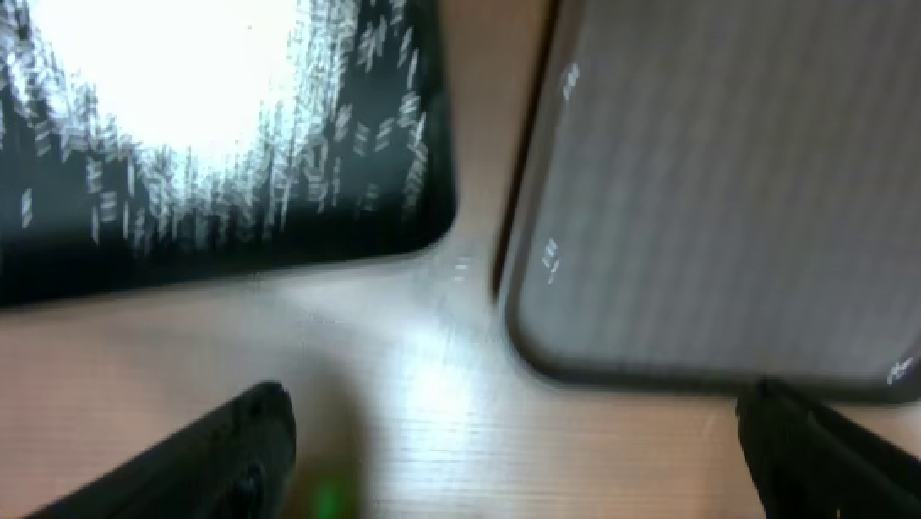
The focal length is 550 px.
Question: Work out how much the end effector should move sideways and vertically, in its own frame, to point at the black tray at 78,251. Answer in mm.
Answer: 180 millimetres left, then 41 millimetres down

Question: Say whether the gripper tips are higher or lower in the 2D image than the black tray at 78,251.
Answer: lower

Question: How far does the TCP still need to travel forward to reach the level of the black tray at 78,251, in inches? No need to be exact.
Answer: 5 inches

